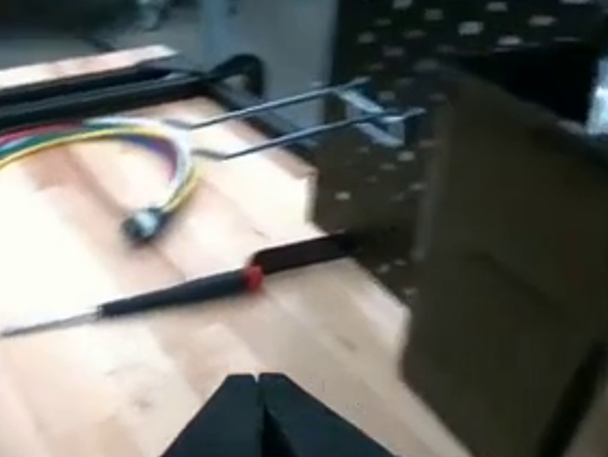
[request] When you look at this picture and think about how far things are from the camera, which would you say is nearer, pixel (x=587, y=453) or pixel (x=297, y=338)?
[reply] pixel (x=587, y=453)
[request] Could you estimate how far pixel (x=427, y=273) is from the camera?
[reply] about 26.8 centimetres
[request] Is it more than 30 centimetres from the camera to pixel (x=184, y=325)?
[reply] yep
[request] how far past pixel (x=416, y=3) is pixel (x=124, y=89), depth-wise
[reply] about 33.9 centimetres
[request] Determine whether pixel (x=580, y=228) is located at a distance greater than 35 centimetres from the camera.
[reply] nope
